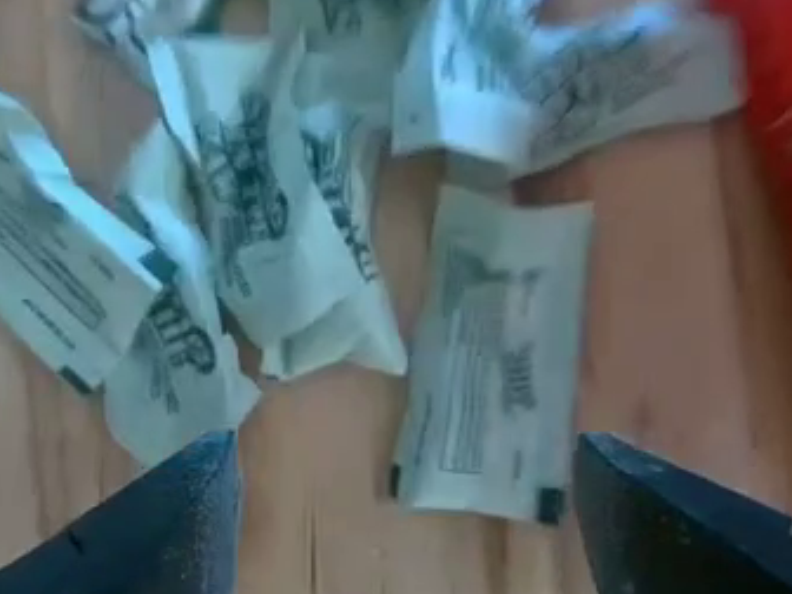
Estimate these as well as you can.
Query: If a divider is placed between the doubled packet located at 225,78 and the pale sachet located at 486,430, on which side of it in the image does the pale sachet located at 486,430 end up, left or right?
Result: right
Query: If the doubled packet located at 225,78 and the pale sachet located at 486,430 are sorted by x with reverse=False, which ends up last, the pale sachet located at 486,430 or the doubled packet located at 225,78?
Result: the pale sachet
